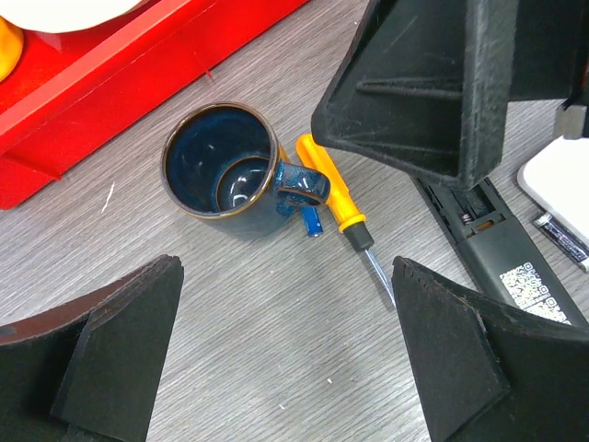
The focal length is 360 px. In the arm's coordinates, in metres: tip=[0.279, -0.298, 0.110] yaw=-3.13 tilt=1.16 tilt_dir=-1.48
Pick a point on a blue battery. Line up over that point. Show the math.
Blue battery: pixel (311, 220)
Where the gripper would land: (315, 288)
Error right in the image ≈ 0.000 m
Error up in the image ≈ 0.043 m
Image right, in the arm's axes = (cos(yaw), sin(yaw)) = (cos(-3.13), sin(-3.13)) = (-1.000, -0.012)
Image up, in the arm's axes = (-sin(yaw), cos(yaw)) = (0.012, -1.000)
Move = error right × image right + error up × image up = 0.000 × (-1.000, -0.012) + 0.043 × (0.012, -1.000) = (0.001, -0.043) m
Target = tip + move = (0.279, -0.298) + (0.001, -0.043) = (0.280, -0.341) m
Distance to move = √(0.001² + (-0.043)²) = 0.043 m
Lined up to begin with (within 0.02 m)? 0.043 ≥ 0.02, so no
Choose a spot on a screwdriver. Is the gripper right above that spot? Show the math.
Screwdriver: pixel (314, 156)
Where the gripper would land: (315, 288)
Error right in the image ≈ 0.004 m
Error up in the image ≈ 0.084 m
Image right, in the arm's axes = (cos(yaw), sin(yaw)) = (cos(-3.13), sin(-3.13)) = (-1.000, -0.012)
Image up, in the arm's axes = (-sin(yaw), cos(yaw)) = (0.012, -1.000)
Move = error right × image right + error up × image up = 0.004 × (-1.000, -0.012) + 0.084 × (0.012, -1.000) = (-0.003, -0.084) m
Target = tip + move = (0.279, -0.298) + (-0.003, -0.084) = (0.276, -0.382) m
Distance to move = √((-0.003)² + (-0.084)²) = 0.084 m
Lined up (within 0.02 m)? 0.084 ≥ 0.02, so no
